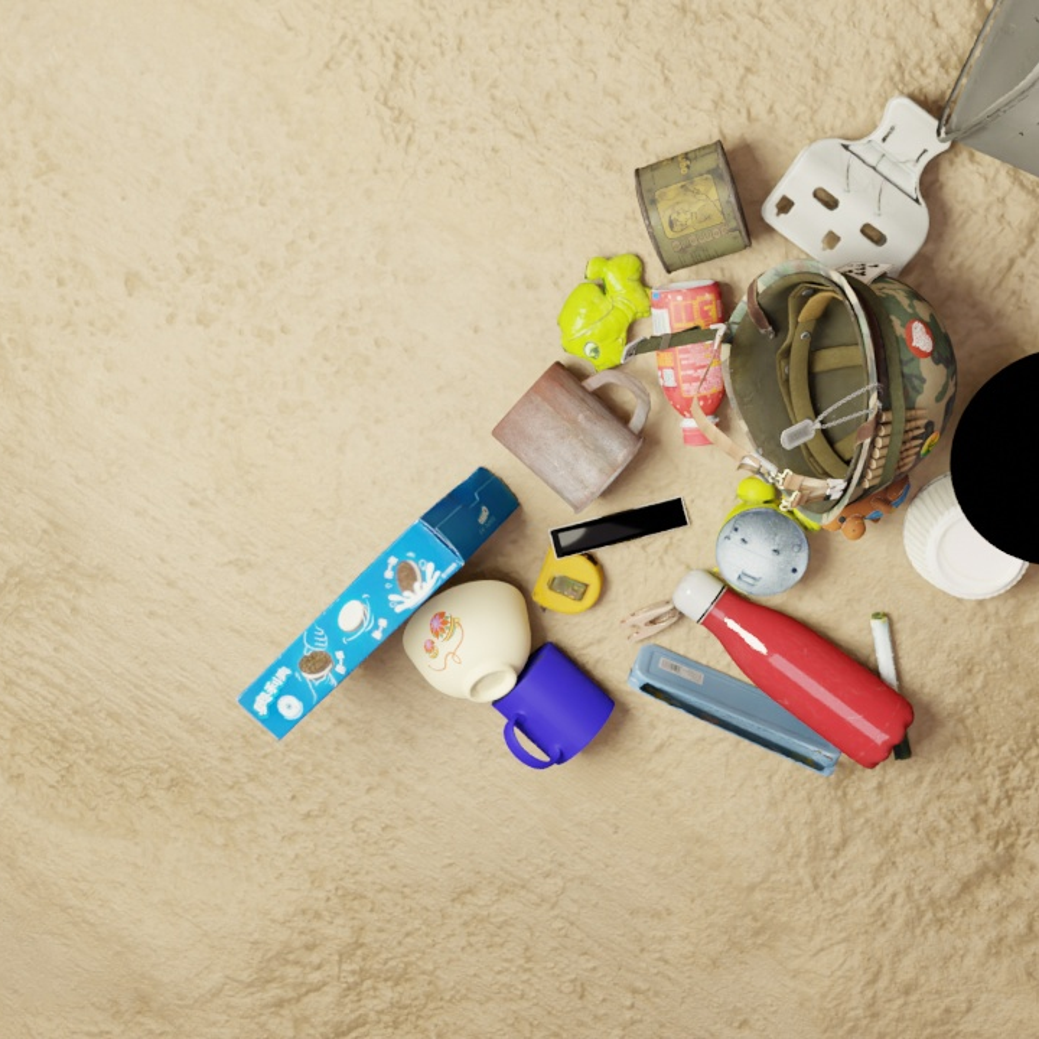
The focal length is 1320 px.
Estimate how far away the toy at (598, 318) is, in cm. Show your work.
Edge pixels: (636, 254), (576, 357)
Actual size ≈ 10.2 cm
Apparent size = √((636 − 576)² + (357 − 254)²) = 119 px
Distance from the camera = focal length × actual size ÷ apparent size = 1320 × 10.2 ÷ 119 = 113.1 cm
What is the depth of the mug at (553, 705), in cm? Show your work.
Edge pixels: (510, 751), (588, 674)
Actual size ≈ 10.1 cm
Apparent size = √((588 − 510)² + (751 − 674)²) = 110 px
Distance from the camera = focal length × actual size ÷ apparent size = 1320 × 10.1 ÷ 110 = 121.2 cm
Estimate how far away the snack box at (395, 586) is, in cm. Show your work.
Edge pixels: (260, 723), (502, 480)
Actual size ≈ 29.9 cm
Apparent size = √((502 − 260)² + (723 − 480)²) = 343 px
Distance from the camera = focal length × actual size ÷ apparent size = 1320 × 29.9 ÷ 343 = 115.1 cm
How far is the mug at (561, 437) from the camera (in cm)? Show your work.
Edge pixels: (638, 379), (544, 483)
Actual size ≈ 12.1 cm
Apparent size = √((638 − 544)² + (483 − 379)²) = 140 px
Distance from the camera = focal length × actual size ÷ apparent size = 1320 × 12.1 ÷ 140 = 114.1 cm
